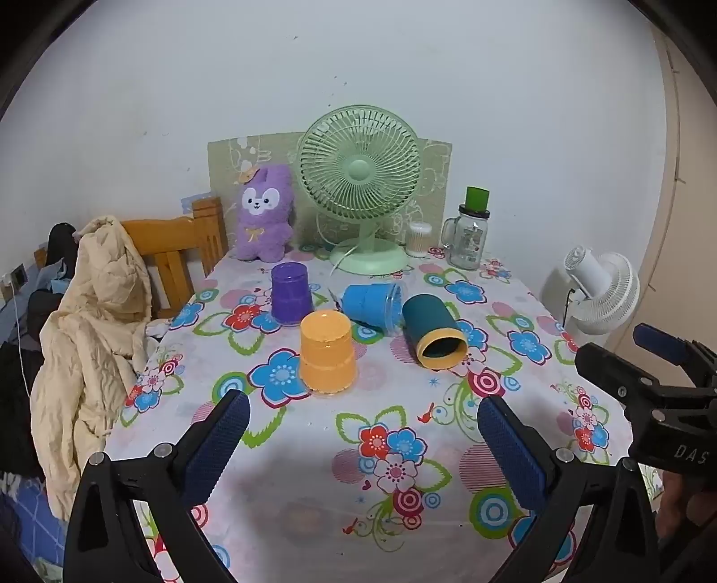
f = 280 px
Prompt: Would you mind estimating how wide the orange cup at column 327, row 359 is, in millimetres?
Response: 57 millimetres

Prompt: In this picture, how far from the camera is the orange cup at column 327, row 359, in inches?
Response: 10.9 inches

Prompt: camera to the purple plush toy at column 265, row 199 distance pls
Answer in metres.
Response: 0.538 metres

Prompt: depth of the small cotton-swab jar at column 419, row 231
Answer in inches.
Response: 24.1 inches

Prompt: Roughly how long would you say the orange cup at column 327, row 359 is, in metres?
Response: 0.092 metres

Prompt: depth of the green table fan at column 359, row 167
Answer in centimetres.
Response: 39.5 centimetres

